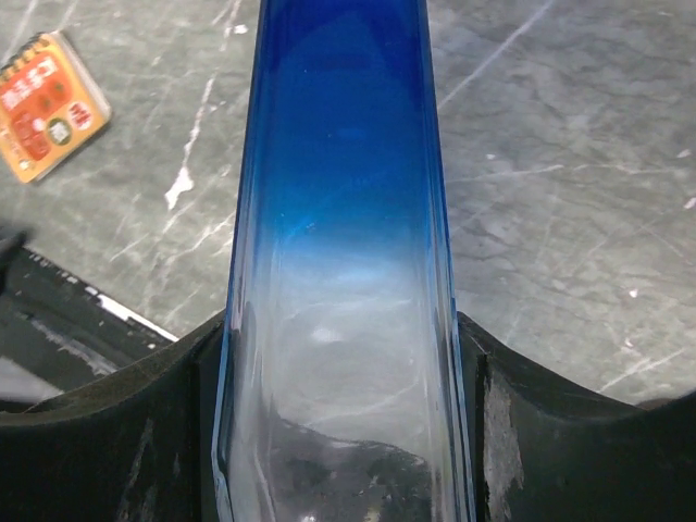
### What margin of depth does the spot at (166, 61) have over the spot at (360, 287), in centimetres? No need to be exact. Don't use digits.
twenty-four centimetres

### Depth reading at the spot at (302, 26), in centimetres? No need to be exact. Don't use digits.
sixteen centimetres

### Please tell me whether the spot at (33, 83) or the spot at (603, 134) is farther from the camera.
the spot at (33, 83)

### How much is the distance from the spot at (499, 156) to the spot at (462, 262), in centimetres? No need to be exact. Don't use digits.
eight centimetres

### depth from camera for the spot at (499, 156)
In centimetres, please. No need to be exact. Don't use digits.
thirty-one centimetres

### Estimate the distance between the camera and the spot at (462, 262). In centimetres, please. No need to be exact. Don't use digits.
thirty-four centimetres

### What's the as-the-crow-flies distance from the spot at (33, 83) to the spot at (302, 26), in centimetres? No need to be exact. Don't use digits.
thirty-five centimetres

